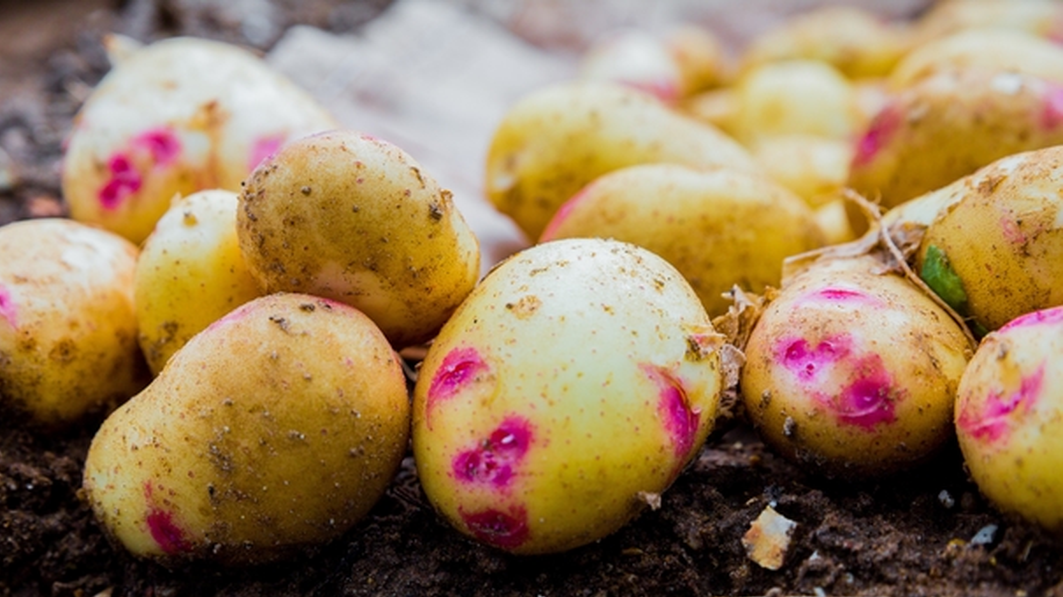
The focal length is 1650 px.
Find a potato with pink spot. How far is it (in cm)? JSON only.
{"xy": [253, 438], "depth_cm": 34.9}
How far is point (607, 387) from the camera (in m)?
0.340
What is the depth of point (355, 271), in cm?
35.9
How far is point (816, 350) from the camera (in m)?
0.358
